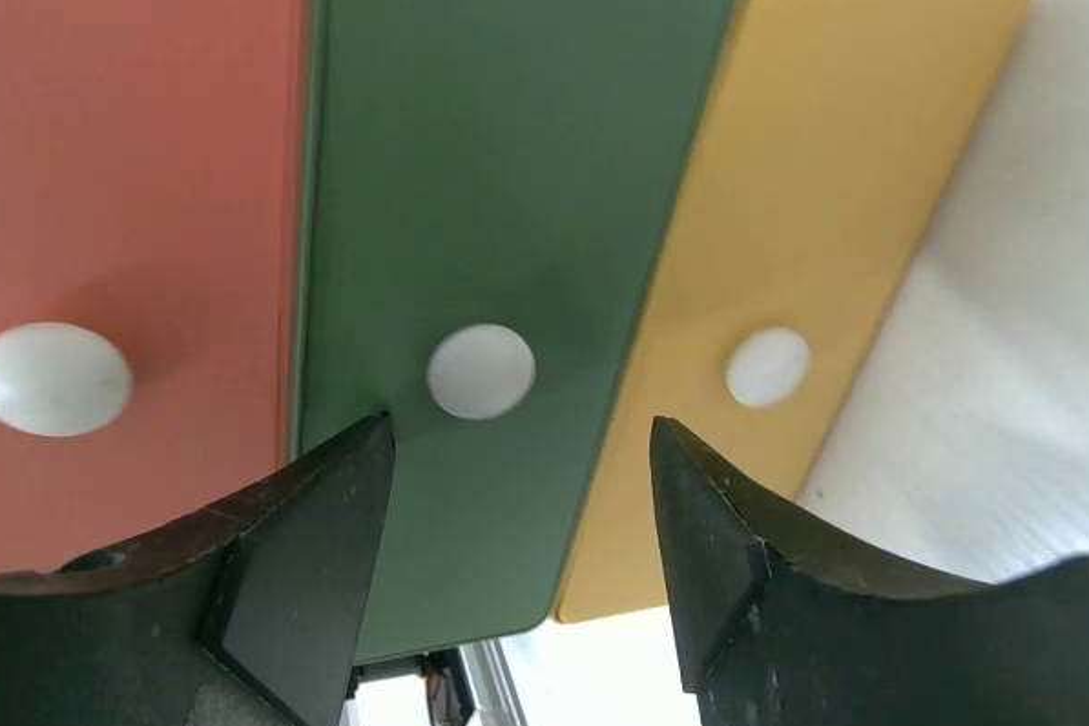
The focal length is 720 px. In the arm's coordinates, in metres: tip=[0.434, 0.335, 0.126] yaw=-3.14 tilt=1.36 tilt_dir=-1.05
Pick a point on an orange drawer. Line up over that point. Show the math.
Orange drawer: at (112, 181)
Where the gripper would land: (518, 431)
Gap right in the picture ≈ 0.021 m (measured in the arm's xy plane; from this camera angle, the point appears left of the landing spot)
Gap up in the picture ≈ 0.036 m
Picture right, in the arm's axes = (cos(yaw), sin(yaw)) = (cos(-3.14), sin(-3.14)) = (-1.000, -0.002)
Picture up, in the arm's axes = (-sin(yaw), cos(yaw)) = (0.002, -1.000)
Move = gap right × picture right + gap up × picture up = 0.021 × (-1.000, -0.002) + 0.036 × (0.002, -1.000) = (-0.021, -0.036) m
Goal = tip + move = (0.434, 0.335) + (-0.021, -0.036) = (0.413, 0.299) m
Distance to move = √((-0.021)² + (-0.036)²) = 0.042 m
Already lined up (within 0.02 m)? 0.042 ≥ 0.02, so no
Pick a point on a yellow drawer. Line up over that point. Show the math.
Yellow drawer: at (823, 217)
Where the gripper would land: (518, 431)
Gap right in the picture ≈ 0.022 m
Gap up in the picture ≈ 0.047 m
Picture right, in the arm's axes = (cos(yaw), sin(yaw)) = (cos(-3.14), sin(-3.14)) = (-1.000, -0.002)
Picture up, in the arm's axes = (-sin(yaw), cos(yaw)) = (0.002, -1.000)
Move = gap right × picture right + gap up × picture up = 0.022 × (-1.000, -0.002) + 0.047 × (0.002, -1.000) = (-0.022, -0.047) m
Goal = tip + move = (0.434, 0.335) + (-0.022, -0.047) = (0.412, 0.288) m
Distance to move = √((-0.022)² + (-0.047)²) = 0.052 m
Already lined up (within 0.02 m)? 0.052 ≥ 0.02, so no
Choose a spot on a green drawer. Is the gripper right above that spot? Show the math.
Green drawer: at (495, 236)
Where the gripper would land: (518, 431)
Gap right in the picture ≈ 0.017 m (measured in the arm's xy plane; from this camera angle, the point appears left of the landing spot)
Gap up in the picture ≈ 0.035 m
Picture right, in the arm's axes = (cos(yaw), sin(yaw)) = (cos(-3.14), sin(-3.14)) = (-1.000, -0.002)
Picture up, in the arm's axes = (-sin(yaw), cos(yaw)) = (0.002, -1.000)
Move = gap right × picture right + gap up × picture up = 0.017 × (-1.000, -0.002) + 0.035 × (0.002, -1.000) = (-0.017, -0.035) m
Goal = tip + move = (0.434, 0.335) + (-0.017, -0.035) = (0.417, 0.300) m
Distance to move = √((-0.017)² + (-0.035)²) = 0.039 m
Lined up (within 0.02 m)? 0.039 ≥ 0.02, so no
